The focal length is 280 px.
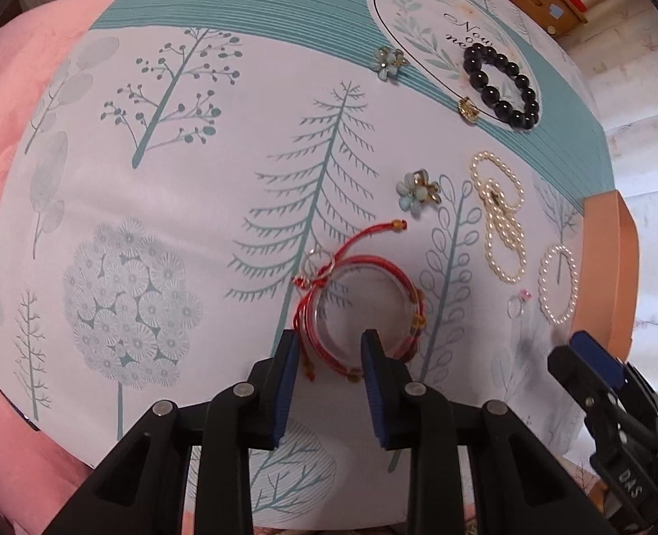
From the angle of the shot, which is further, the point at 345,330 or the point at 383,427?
the point at 345,330

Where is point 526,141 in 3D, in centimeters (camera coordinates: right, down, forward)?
(16.9, -10.7, 17.1)

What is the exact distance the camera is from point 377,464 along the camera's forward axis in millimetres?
140

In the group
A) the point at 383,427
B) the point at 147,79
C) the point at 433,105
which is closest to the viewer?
the point at 383,427

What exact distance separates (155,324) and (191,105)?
0.117m

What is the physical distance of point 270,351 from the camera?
0.417 ft

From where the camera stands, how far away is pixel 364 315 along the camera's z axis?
0.450 feet

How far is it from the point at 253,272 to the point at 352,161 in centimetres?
7.6

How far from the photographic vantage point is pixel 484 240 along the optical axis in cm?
15.5

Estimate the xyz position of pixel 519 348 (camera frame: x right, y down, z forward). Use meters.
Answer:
(0.143, 0.062, 0.164)

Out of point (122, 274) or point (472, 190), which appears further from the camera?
point (472, 190)

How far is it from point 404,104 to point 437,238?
0.086 m

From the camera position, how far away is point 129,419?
10.9 centimetres

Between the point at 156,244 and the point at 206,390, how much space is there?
0.252 feet

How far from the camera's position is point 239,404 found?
6.8 centimetres

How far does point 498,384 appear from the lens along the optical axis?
16.0 centimetres

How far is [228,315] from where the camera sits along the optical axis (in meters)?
0.123

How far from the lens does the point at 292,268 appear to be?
13.0cm

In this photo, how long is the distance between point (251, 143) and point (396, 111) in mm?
87

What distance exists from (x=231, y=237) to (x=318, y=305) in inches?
2.08

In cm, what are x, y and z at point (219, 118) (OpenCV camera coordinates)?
(-5.8, -7.8, 12.1)

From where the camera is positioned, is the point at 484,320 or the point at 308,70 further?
the point at 484,320

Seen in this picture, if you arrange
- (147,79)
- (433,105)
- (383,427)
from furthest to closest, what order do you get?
(433,105), (147,79), (383,427)
